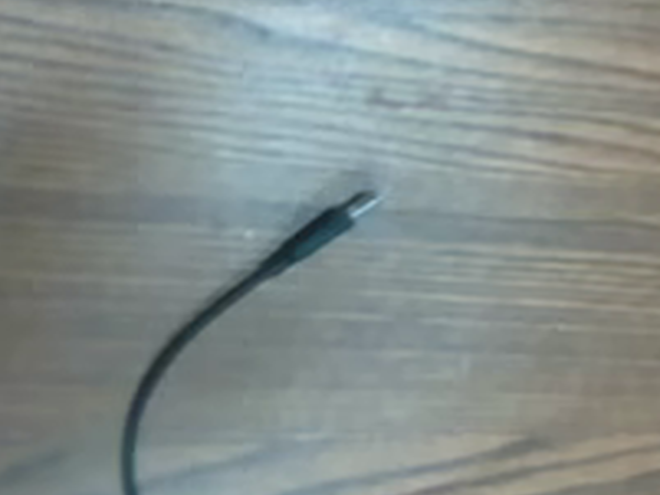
Straight-line distance, the spot at pixel (44, 195) to the spot at pixel (96, 240) in inches?
My estimate is 0.9 inches.
please estimate depth for the spot at pixel (333, 208)
(Unit: inches)
Roughly 16.2 inches.
camera to the spot at pixel (4, 139) distance pls
(Unit: inches)
Depth: 15.5 inches.
How far back from the lens is the spot at pixel (44, 195) in inches?
It's about 15.6 inches away.
The spot at pixel (635, 231) is how far from the camera in inches?
Somewhere near 16.9 inches.
Measure the straight-line distance from the spot at pixel (635, 231) to the spot at pixel (4, 139). (Unit: inches)
Around 9.3 inches.
Is the spot at pixel (339, 319) nearer than 10 inches to the camera or not? (yes/no)
no
Give the depth of the spot at pixel (231, 447) relative to the camera. (Unit: inches)
Close to 16.4 inches.
